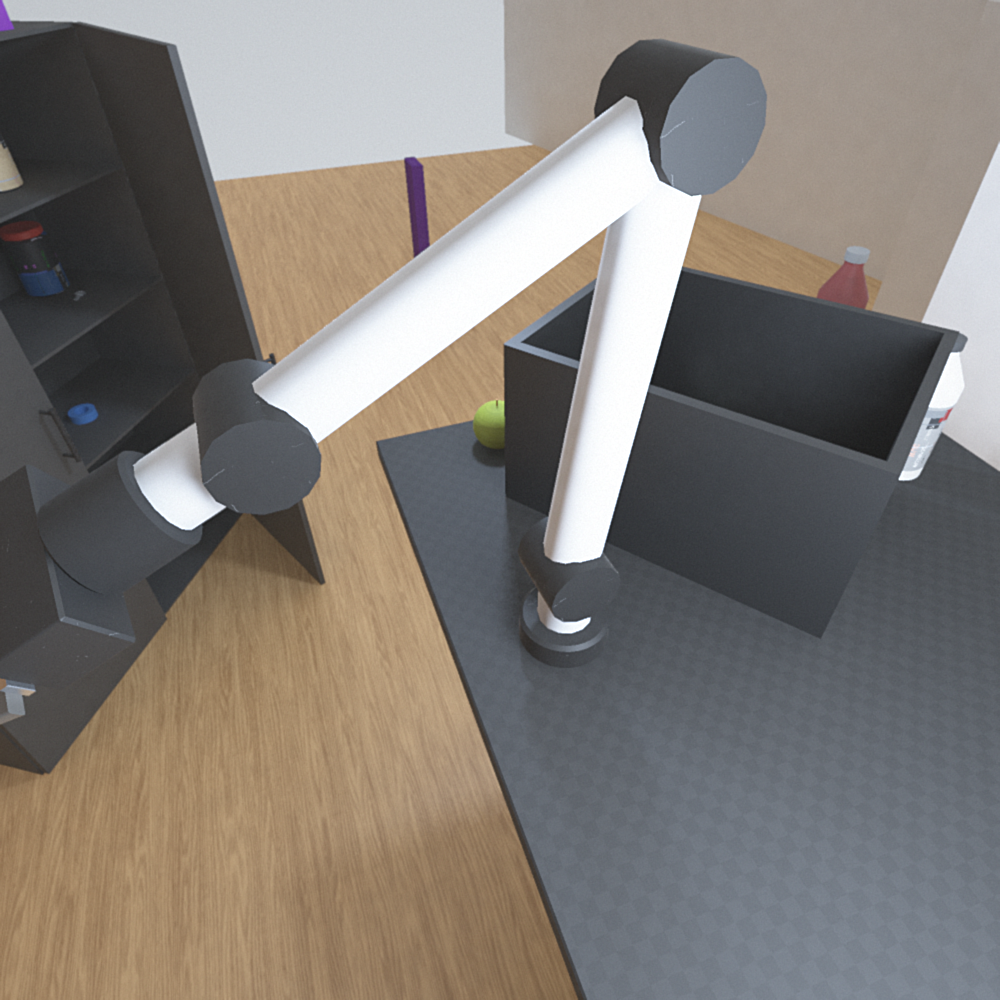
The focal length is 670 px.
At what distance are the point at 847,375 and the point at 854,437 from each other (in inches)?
3.39

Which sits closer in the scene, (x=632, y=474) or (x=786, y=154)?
(x=632, y=474)

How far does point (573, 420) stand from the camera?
0.532 m

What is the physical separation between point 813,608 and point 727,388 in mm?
357

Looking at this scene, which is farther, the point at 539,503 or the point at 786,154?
the point at 786,154

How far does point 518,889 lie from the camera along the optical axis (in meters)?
1.233

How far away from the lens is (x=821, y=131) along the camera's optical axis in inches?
124.07

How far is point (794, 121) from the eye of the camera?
3.246 meters

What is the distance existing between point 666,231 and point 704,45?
3912 millimetres

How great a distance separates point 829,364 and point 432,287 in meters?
0.618

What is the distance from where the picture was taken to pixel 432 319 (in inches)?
15.96

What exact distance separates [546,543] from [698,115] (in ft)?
1.174

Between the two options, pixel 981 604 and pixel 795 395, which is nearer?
pixel 981 604

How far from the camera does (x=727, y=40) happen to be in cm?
339.4

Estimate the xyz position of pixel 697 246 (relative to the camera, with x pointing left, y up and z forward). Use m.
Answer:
(-1.028, 1.320, 3.511)

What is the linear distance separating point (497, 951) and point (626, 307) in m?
1.152

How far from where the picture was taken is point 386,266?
3377 mm

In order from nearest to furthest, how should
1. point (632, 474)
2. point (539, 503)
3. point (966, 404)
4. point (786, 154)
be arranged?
point (632, 474), point (539, 503), point (966, 404), point (786, 154)

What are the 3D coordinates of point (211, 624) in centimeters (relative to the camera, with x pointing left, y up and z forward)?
(72.8, -31.4, 170.1)

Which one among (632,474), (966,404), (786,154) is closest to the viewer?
(632,474)

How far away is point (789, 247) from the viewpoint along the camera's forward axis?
11.426ft

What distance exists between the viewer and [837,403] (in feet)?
2.782

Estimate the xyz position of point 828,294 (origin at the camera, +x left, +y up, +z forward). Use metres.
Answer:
(-0.470, 0.294, 0.965)
